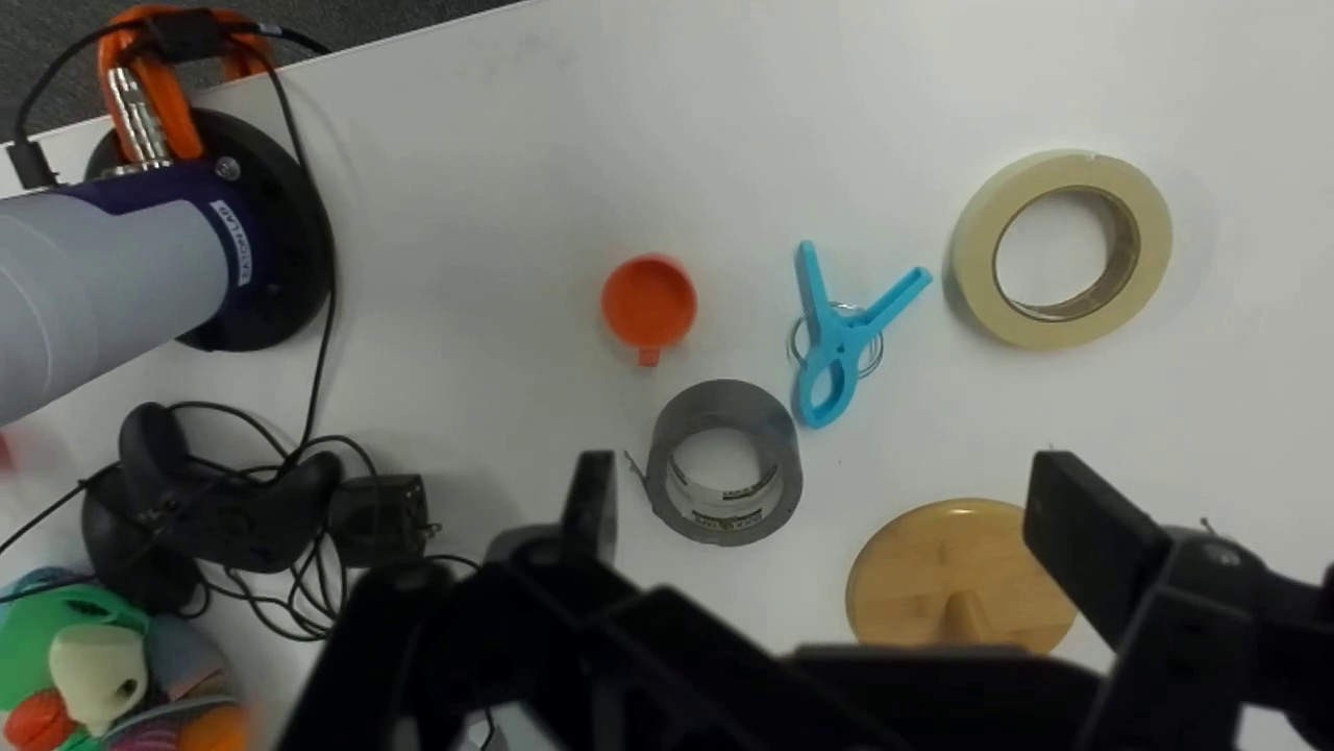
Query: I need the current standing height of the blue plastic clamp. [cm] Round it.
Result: 2 cm
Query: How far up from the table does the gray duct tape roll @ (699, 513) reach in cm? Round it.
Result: 5 cm
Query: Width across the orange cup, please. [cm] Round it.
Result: 6 cm
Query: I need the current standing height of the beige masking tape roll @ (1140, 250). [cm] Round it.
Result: 2 cm
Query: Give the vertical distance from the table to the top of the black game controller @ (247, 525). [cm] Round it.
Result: 5 cm
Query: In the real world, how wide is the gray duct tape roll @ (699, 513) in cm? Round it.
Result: 10 cm
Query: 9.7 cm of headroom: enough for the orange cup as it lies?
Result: yes
